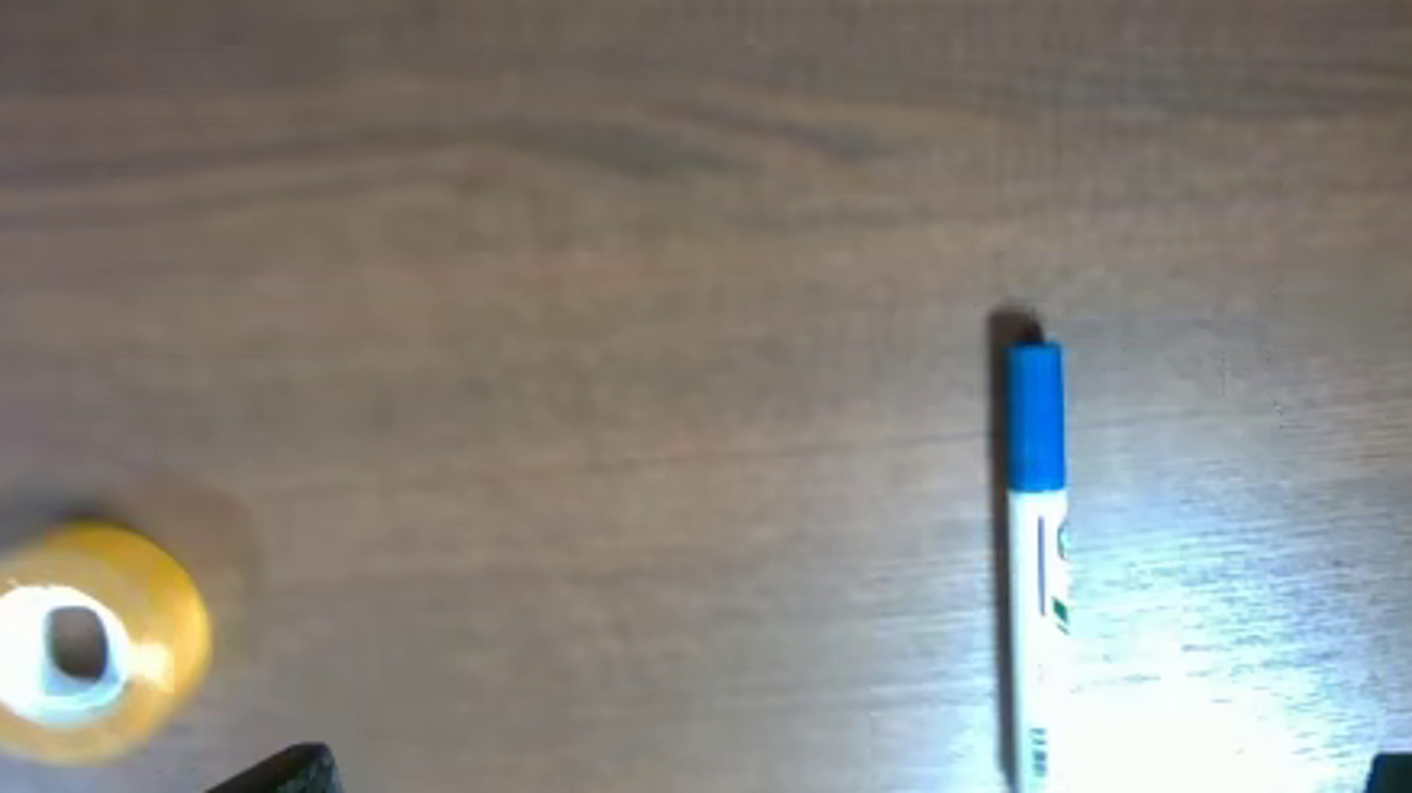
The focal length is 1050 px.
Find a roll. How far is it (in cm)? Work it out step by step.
Pixel: (72, 646)
Edges: (25, 546), (127, 750)
Apparent size = √((127 - 25)² + (750 - 546)²) = 228 px
Actual size ≈ 5.6 cm
Depth = focal length · actual size / apparent size = 1050 · 5.6 / 228 = 25.8 cm
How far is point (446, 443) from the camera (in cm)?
26.8
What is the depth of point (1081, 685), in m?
0.30
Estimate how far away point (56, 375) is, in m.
0.26
